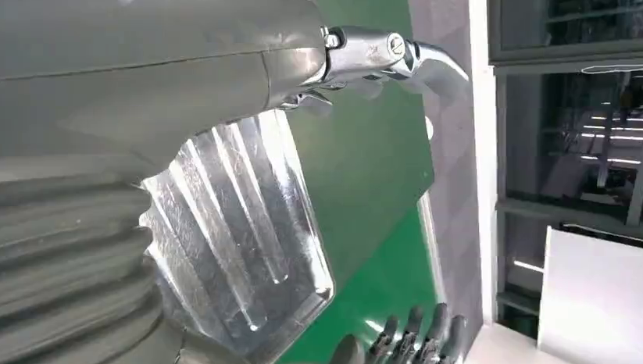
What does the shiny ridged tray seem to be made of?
It seems to be made of metal.

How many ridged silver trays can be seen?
Just one.

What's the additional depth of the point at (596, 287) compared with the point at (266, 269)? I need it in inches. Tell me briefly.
60.9 inches.

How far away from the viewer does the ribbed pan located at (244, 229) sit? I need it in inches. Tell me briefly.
12.2 inches or so.

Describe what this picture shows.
A dark grey robot arm and hand reach over a green surface with a shiny ridged metal tray on it, while another robotic hand shows at the bottom and dark windows stand to the right.

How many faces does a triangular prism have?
Five faces.

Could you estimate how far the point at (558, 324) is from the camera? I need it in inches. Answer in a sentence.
That's 82.4 inches.

